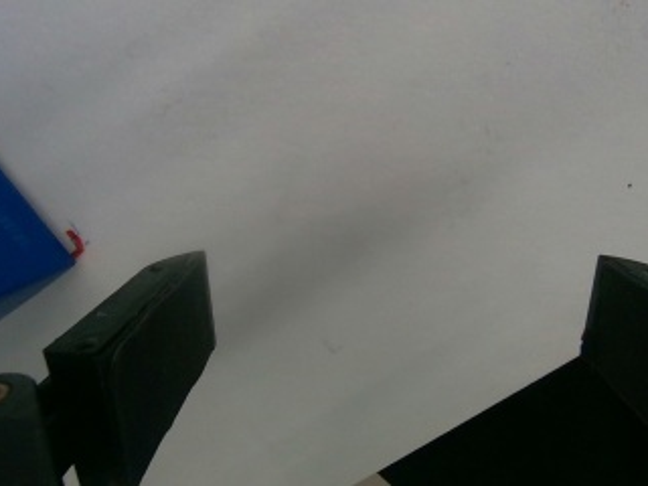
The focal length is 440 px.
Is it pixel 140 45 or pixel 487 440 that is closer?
pixel 140 45

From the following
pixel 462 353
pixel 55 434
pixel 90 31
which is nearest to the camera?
pixel 55 434

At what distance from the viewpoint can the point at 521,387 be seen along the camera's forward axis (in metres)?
0.180

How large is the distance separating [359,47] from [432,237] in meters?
0.074

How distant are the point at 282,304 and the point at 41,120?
107 mm

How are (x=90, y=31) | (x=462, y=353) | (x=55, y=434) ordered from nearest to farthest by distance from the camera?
(x=55, y=434)
(x=90, y=31)
(x=462, y=353)

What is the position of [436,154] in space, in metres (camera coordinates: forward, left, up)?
(0.160, -0.042, 0.033)

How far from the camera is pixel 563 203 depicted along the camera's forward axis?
164mm

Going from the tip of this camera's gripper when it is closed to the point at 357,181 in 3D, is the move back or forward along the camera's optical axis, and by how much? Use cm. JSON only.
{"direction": "forward", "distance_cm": 5.0}

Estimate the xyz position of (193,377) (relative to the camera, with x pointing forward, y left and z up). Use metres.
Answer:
(0.092, 0.027, -0.028)

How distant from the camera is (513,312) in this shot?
0.173 metres

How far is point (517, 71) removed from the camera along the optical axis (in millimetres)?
154

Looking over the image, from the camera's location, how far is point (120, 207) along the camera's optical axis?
165 millimetres

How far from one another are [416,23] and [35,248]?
0.149m

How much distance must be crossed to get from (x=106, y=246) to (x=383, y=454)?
14.0cm

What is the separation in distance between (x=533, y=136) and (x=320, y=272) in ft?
0.310

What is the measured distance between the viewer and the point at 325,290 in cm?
17.1

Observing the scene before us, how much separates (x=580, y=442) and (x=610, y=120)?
0.454 ft

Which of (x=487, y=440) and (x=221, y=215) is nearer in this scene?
(x=221, y=215)

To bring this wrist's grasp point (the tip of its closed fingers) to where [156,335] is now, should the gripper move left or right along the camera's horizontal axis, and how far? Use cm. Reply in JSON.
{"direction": "left", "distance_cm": 4.5}

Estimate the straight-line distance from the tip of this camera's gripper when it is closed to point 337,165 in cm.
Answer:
6.2

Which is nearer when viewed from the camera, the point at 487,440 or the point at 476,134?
the point at 476,134

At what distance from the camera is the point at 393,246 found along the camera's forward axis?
0.167 m

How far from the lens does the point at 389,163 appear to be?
0.161 meters

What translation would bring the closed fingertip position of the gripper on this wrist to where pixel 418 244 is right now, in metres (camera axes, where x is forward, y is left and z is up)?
(0.055, -0.019, 0.007)

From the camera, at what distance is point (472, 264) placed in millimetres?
169

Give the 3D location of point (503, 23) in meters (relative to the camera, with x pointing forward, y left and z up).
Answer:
(0.150, -0.063, 0.077)
